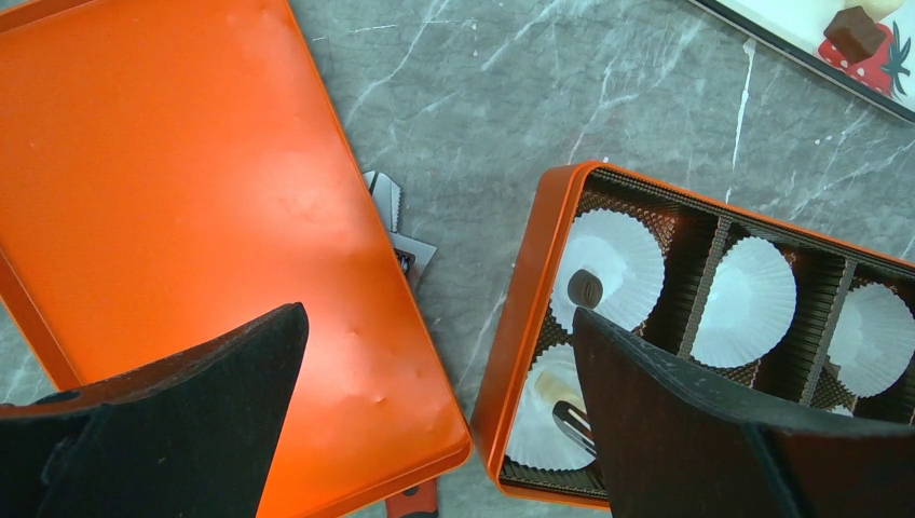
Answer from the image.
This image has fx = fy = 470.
If this photo were mirrored left to right, would the orange lid @ <195, 216> end up on the left half?
no
A crop window is centered on the tan chocolate @ <552, 384>. To re-center it on the orange lid @ <195, 216>, which way should it slide, right or left?
left
